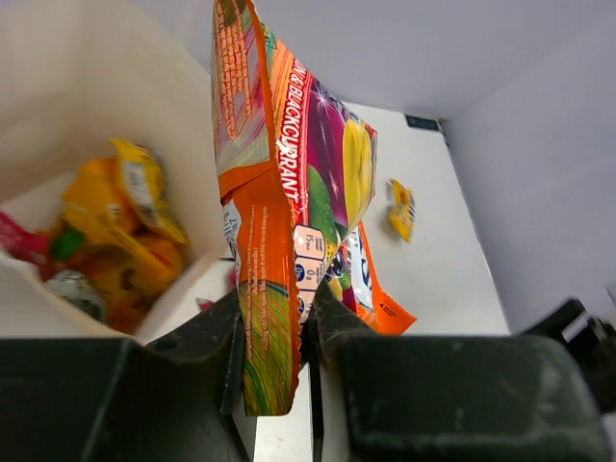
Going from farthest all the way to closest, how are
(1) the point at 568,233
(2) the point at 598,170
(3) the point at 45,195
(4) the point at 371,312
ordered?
(1) the point at 568,233, (2) the point at 598,170, (3) the point at 45,195, (4) the point at 371,312

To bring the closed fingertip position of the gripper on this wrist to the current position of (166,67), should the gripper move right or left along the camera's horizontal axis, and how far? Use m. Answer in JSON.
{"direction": "left", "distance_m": 0.098}

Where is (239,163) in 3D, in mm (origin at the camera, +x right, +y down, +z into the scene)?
(-16, -19, 98)

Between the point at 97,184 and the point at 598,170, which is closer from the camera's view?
the point at 97,184

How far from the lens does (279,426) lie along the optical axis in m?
0.480

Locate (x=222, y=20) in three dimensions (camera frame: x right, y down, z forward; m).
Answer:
(-0.022, -0.060, 0.106)

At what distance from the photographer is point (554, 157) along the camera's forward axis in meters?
0.735

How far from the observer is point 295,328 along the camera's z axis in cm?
8.7

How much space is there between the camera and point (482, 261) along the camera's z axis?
31.71 inches

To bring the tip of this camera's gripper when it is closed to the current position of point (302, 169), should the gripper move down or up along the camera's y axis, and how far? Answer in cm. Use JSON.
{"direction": "up", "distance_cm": 3.4}

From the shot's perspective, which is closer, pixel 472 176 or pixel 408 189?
pixel 408 189

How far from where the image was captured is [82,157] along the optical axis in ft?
1.388

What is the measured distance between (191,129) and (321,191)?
0.787 ft

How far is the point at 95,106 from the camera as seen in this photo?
0.340 m

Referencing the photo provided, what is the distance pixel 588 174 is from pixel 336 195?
0.782 m

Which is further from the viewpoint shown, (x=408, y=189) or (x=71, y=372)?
(x=408, y=189)

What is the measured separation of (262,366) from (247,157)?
51 mm

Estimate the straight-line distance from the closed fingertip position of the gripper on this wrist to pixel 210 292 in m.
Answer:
0.369

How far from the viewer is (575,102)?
70.0 cm

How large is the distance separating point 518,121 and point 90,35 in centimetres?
80.4

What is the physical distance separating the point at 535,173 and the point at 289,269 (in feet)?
2.759

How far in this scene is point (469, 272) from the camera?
2.529ft

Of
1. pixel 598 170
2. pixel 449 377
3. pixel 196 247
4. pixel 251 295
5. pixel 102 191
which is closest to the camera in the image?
pixel 449 377

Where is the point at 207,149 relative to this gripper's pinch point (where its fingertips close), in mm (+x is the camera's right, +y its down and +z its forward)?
(-71, -86, 158)

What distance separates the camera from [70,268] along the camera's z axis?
371 mm

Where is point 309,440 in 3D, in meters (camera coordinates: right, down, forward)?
(0.001, 0.029, 0.052)
